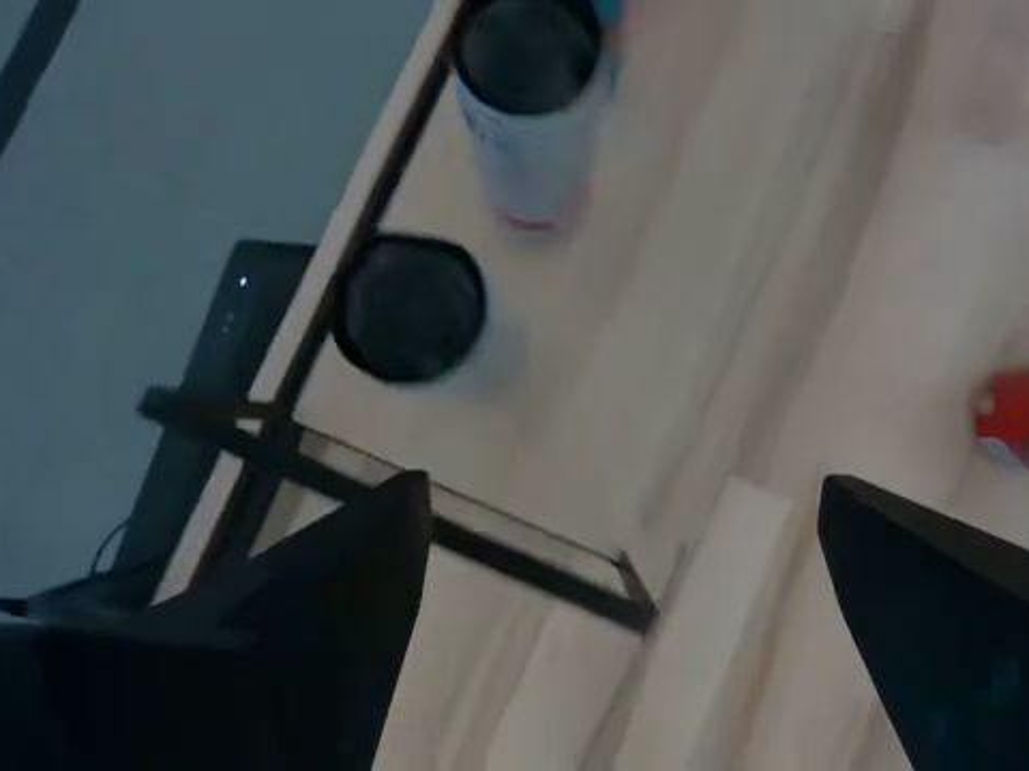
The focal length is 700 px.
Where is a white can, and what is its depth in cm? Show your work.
Position in the image: (530, 142)
Edge pixels: (464, 116), (599, 116)
Size in the image = 599 - 464 = 135 px
True size: about 5.2 cm
Distance = focal length * true size / size in the image = 700 * 5.2 / 135 = 27.0 cm
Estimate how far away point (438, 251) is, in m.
0.23
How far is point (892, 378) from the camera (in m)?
0.44
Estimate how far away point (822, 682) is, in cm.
42.3
